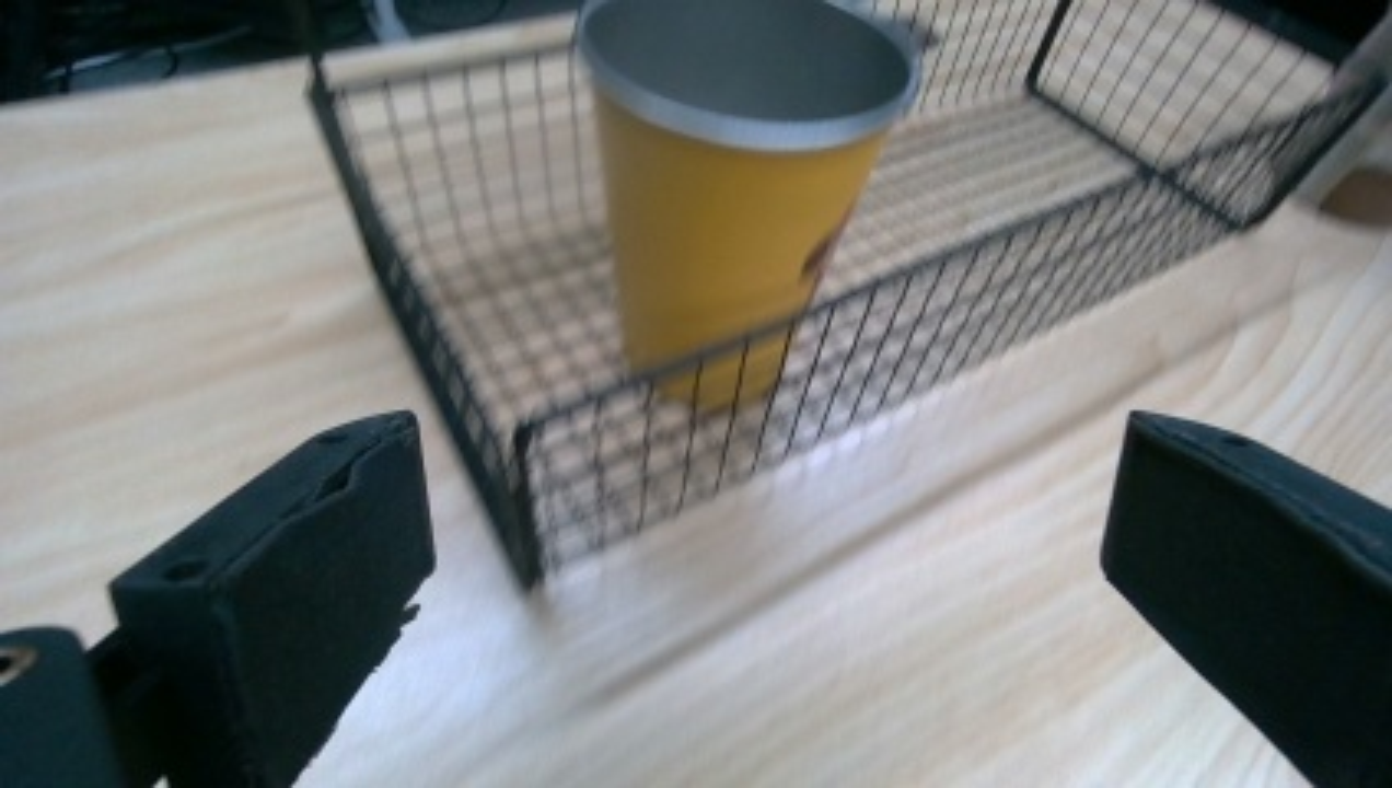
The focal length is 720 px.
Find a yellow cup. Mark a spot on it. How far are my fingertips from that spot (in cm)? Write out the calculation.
Where the fingertips would meet: pixel (757, 441), depth ≈ 11.4 cm
Yellow cup: pixel (756, 90), depth ≈ 22.2 cm
Ahead = object depth − fingertip depth = 22.2 − 11.4 = 10.8 cm
Right of the fingertips ≈ 0.9 cm
Down from the fingertips ≈ -10.2 cm
Straight-line distance = √(ahead² + right² + down²) = √(10.8² + 0.9² + (-10.2)²) = 14.9 cm
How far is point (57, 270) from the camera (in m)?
0.259
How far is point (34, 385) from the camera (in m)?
0.228
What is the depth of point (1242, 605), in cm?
6.9
